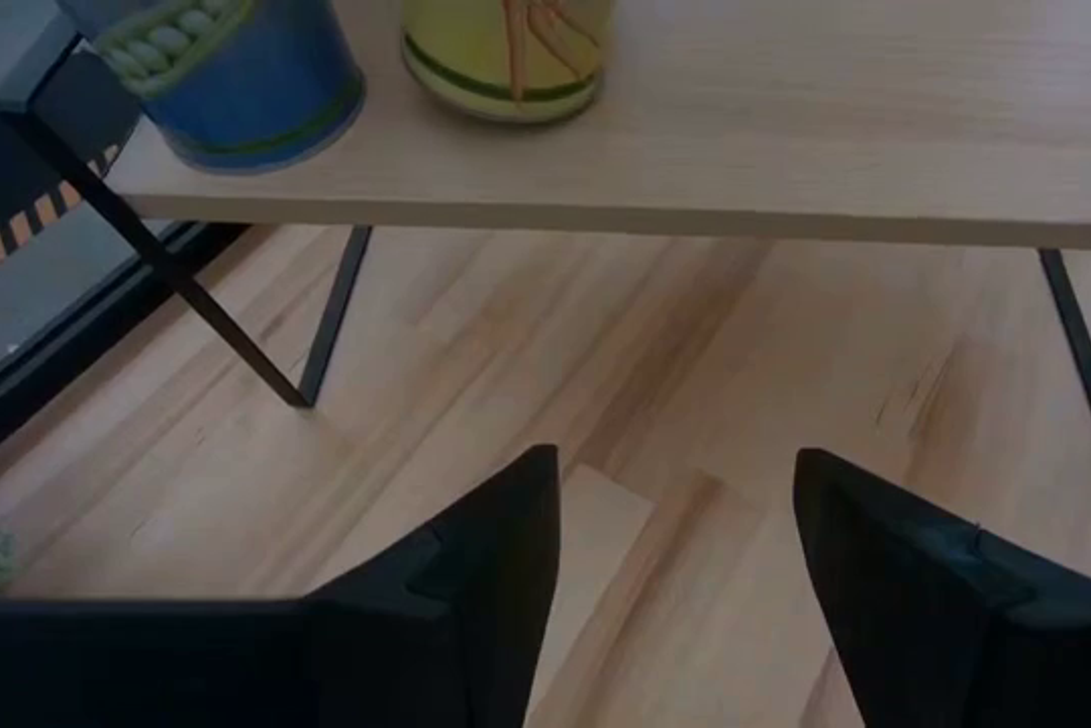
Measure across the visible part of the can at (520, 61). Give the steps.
Actual size ≈ 6.0 cm
Endpoints: (405, 61), (603, 61)
Size in pixels = 603 − 405 = 198 px
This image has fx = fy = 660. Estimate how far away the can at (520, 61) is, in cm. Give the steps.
Depth = focal length × actual size ÷ size in pixels = 660 × 6.0 ÷ 198 = 20.0 cm
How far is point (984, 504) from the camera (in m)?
0.300
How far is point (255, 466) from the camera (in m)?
0.315
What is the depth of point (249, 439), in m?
0.322
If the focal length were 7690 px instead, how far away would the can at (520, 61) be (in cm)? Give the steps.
Depth = focal length × actual size ÷ size in pixels = 7690 × 6.0 ÷ 198 = 233.0 cm
